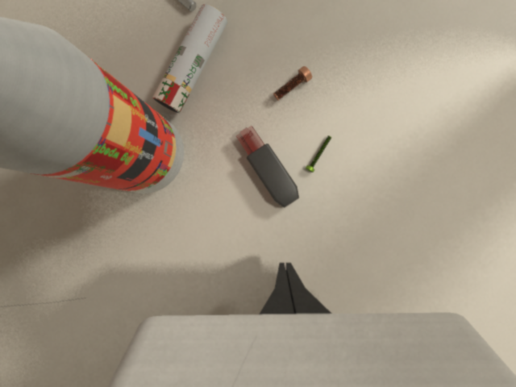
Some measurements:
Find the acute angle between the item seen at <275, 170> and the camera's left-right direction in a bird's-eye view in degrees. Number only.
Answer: 57
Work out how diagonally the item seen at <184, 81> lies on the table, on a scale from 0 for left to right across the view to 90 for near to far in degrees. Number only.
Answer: 62
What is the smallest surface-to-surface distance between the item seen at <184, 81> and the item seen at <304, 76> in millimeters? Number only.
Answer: 47
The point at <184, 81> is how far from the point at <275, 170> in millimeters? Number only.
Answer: 77
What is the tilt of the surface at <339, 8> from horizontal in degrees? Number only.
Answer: 0
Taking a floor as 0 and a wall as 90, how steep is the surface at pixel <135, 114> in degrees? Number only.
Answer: 90
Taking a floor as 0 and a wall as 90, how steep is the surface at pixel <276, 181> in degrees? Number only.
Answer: 0
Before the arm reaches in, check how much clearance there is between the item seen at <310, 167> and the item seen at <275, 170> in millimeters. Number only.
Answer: 11
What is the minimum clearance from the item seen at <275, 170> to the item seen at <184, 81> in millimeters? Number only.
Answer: 39
